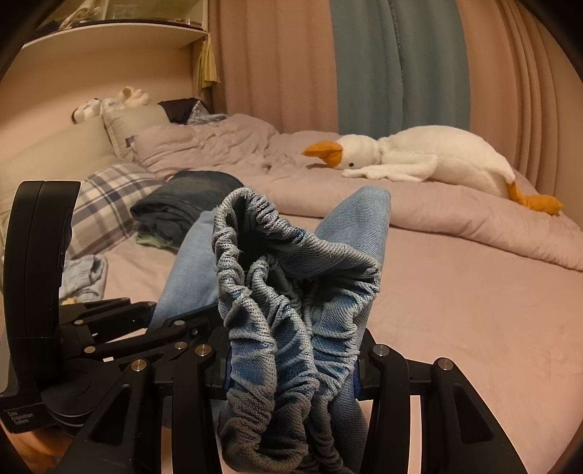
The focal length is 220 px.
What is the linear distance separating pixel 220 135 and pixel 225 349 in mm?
920

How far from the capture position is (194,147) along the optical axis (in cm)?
69.7

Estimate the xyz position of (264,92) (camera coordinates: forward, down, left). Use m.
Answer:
(1.075, -0.902, 0.160)

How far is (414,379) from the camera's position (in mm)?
61

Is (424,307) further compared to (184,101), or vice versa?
(184,101)

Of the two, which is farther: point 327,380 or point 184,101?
point 184,101

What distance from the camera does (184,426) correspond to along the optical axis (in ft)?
0.13

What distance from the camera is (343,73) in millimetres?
889

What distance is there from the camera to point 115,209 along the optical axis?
1.326 ft

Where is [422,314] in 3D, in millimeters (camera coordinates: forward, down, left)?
(207, 71, -141)

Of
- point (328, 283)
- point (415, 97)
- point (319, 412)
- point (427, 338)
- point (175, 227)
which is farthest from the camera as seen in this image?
point (415, 97)

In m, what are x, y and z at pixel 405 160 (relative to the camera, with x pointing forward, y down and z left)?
(0.491, -0.223, -0.289)

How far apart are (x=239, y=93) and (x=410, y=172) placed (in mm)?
1165

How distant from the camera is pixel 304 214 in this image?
44.9 cm

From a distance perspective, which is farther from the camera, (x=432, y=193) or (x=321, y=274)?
(x=432, y=193)

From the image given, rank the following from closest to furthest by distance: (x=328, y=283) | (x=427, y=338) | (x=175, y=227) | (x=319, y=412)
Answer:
1. (x=319, y=412)
2. (x=328, y=283)
3. (x=427, y=338)
4. (x=175, y=227)

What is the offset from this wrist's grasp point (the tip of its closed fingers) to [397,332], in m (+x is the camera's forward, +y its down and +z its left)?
(0.063, 0.046, -0.102)

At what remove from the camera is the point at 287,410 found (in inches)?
2.63

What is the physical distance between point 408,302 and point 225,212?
0.728 ft

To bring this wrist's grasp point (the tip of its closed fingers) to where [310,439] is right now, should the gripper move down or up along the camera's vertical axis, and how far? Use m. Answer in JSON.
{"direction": "down", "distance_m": 0.045}

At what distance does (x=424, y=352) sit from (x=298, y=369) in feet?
0.54

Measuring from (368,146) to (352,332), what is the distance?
2.072 feet

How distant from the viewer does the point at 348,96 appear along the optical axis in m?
0.96

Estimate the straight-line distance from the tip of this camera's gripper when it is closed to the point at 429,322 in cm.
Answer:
16.4

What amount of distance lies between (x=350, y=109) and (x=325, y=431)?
1257 millimetres

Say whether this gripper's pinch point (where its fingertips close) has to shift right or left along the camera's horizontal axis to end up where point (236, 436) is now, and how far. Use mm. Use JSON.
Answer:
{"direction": "left", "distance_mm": 20}

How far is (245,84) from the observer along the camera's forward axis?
106.7 cm
